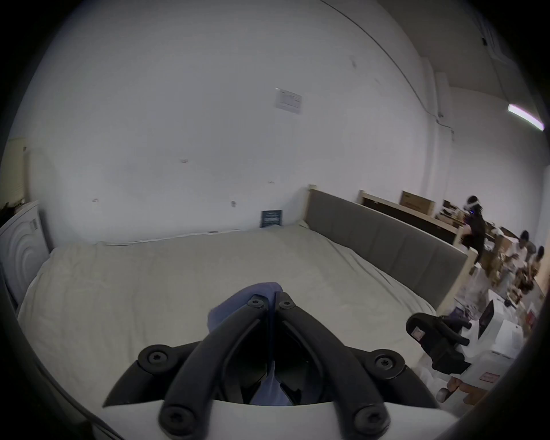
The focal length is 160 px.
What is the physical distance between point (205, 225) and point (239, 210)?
26.3 cm

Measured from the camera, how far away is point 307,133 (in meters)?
1.15

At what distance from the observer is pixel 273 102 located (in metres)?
0.94

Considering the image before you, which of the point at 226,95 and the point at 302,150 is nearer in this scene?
the point at 226,95

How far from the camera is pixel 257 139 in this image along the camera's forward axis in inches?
39.50

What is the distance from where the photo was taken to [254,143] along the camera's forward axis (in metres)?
1.01

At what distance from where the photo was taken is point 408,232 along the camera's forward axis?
594 mm

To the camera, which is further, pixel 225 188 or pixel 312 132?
pixel 312 132

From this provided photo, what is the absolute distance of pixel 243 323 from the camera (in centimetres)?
6.9

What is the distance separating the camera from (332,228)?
1.04m

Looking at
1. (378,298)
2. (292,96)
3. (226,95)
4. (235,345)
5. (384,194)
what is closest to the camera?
(235,345)

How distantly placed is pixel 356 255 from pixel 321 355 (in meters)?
0.91

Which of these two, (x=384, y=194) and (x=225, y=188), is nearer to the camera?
(x=225, y=188)

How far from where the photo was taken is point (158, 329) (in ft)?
1.10

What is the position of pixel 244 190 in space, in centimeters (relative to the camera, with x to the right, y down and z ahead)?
(-21.3, -20.6, 109.5)

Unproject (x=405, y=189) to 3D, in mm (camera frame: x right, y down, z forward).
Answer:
(2425, -587, 2384)

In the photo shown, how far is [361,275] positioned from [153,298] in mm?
904

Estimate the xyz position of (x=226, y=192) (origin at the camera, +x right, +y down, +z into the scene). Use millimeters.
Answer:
(-325, -191, 1037)

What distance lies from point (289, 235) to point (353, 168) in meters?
1.05

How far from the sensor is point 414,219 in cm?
117.8

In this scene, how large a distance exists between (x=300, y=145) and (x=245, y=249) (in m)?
0.86

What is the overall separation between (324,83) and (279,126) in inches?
25.39

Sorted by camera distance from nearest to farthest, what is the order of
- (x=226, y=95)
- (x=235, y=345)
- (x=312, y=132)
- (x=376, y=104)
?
(x=235, y=345) < (x=226, y=95) < (x=312, y=132) < (x=376, y=104)
